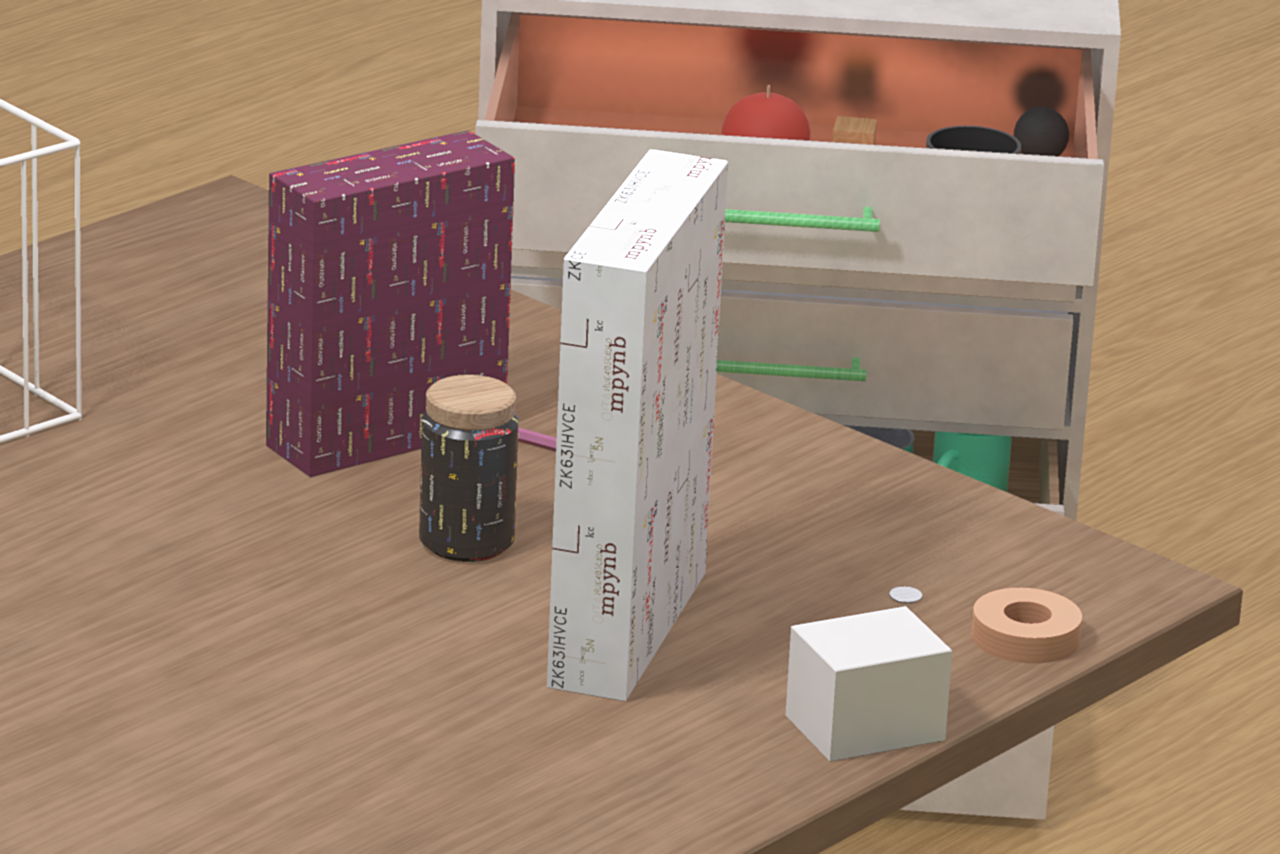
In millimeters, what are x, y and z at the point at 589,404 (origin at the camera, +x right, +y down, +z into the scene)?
(-31, -14, 2985)

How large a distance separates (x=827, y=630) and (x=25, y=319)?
66.2 centimetres

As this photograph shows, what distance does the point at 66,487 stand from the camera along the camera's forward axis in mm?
3310

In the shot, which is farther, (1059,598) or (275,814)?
(1059,598)

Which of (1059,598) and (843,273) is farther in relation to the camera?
(843,273)

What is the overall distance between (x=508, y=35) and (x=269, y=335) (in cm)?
93.8

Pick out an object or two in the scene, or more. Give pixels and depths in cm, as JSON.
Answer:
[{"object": "jar", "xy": [468, 468], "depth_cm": 319.7}]

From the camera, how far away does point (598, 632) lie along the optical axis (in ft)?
10.01

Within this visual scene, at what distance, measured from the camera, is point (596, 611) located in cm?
304.4

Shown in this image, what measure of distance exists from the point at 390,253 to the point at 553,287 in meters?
1.01

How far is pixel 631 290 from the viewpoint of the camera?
294.5 cm

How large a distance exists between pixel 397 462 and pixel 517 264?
955 millimetres

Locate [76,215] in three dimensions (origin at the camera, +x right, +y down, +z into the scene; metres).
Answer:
(-0.391, -0.147, 3.341)

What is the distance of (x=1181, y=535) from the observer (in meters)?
4.76

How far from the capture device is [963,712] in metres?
3.07

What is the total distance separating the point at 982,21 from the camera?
4.21 m

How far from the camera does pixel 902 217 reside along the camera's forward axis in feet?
13.08

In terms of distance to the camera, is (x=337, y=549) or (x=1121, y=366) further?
(x=1121, y=366)
